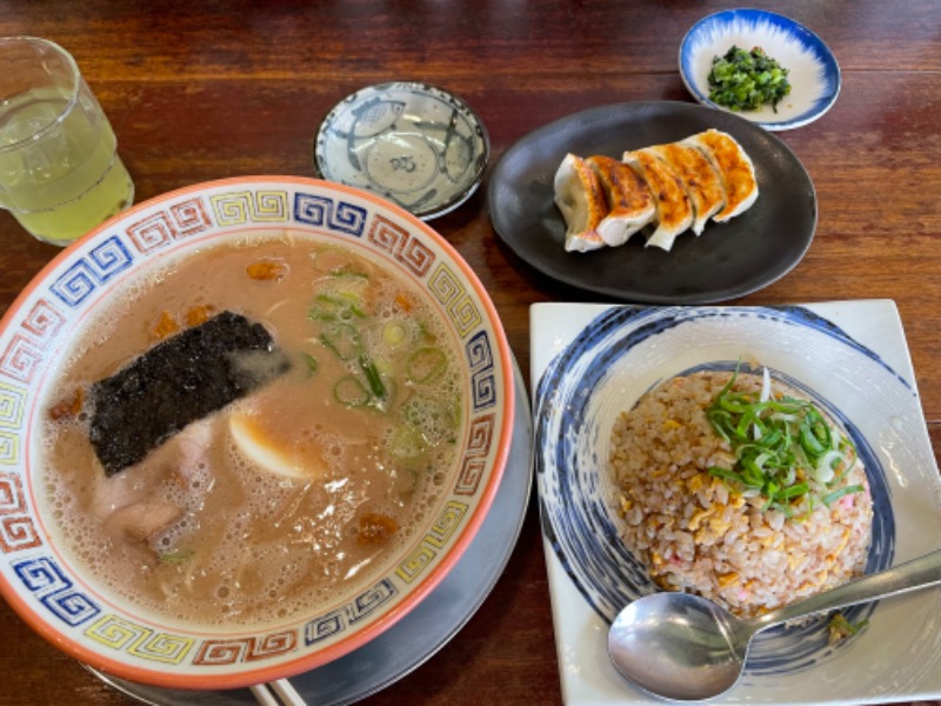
Q1. What width must the gripper clear to close on the pickled green vegetable?
(A) 0.16 m
(B) 0.03 m
(C) 0.09 m
(D) 0.05 m
A1. D

Q2. At what distance from the camera does the black plate seen at (653, 266) appear?
(A) 0.32 m
(B) 0.17 m
(C) 0.61 m
(D) 1.15 m
A2. C

Q3. Give me the longest visible dimension of the black plate seen at (653, 266).
(A) 0.31 m
(B) 0.19 m
A3. B

Q4. What's the end-to-end length of the empty ceramic dish seen at (405, 146)?
(A) 0.10 m
(B) 0.06 m
(C) 0.03 m
A4. A

Q5. Give an estimate of the overall length of the small blue and white dish seen at (776, 46).
(A) 0.11 m
(B) 0.05 m
A5. A

